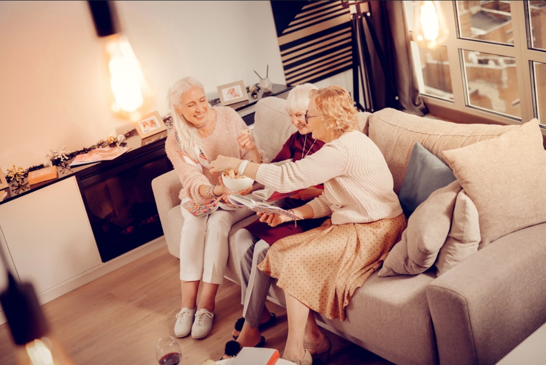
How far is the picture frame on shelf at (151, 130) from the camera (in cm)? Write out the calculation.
Edges: (137, 132), (164, 122)
Physical span ≈ 19.8 cm
Span in the image = √((164 − 137)² + (132 − 122)²) = 29 px
Focal length ≈ 550 px
Depth = focal length × physical span / span in the image = 550 × 19.8 / 29 = 375.5 cm
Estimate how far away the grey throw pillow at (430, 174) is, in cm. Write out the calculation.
Edges: (401, 206), (450, 168)
Physical span ≈ 25.9 cm
Span in the image = √((450 − 401)² + (206 − 168)²) = 62 px
Depth = focal length × physical span / span in the image = 550 × 25.9 / 62 = 229.8 cm
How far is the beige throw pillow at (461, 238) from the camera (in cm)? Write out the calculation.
Edges: (464, 190), (437, 275)
Physical span ≈ 31.7 cm
Span in the image = √((464 − 437)² + (275 − 190)²) = 89 px
Depth = focal length × physical span / span in the image = 550 × 31.7 / 89 = 195.9 cm
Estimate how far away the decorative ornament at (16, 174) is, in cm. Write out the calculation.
Edges: (6, 173), (27, 173)
Physical span ≈ 13.1 cm
Span in the image = 27 − 6 = 21 px
Depth = focal length × physical span / span in the image = 550 × 13.1 / 21 = 343.1 cm
